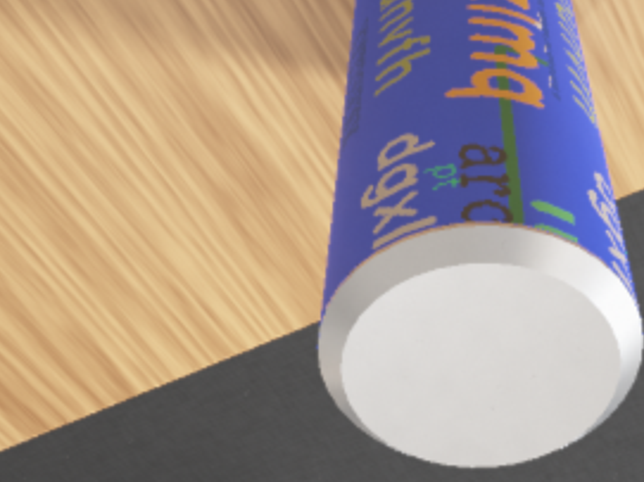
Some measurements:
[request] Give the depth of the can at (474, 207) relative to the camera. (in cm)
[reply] 17.3
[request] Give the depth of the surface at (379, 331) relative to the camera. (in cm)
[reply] 17.8
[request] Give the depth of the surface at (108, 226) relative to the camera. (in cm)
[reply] 33.9
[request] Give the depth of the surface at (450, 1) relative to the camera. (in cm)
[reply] 23.1
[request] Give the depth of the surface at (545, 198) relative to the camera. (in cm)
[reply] 17.7
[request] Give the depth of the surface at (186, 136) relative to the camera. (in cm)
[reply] 31.9
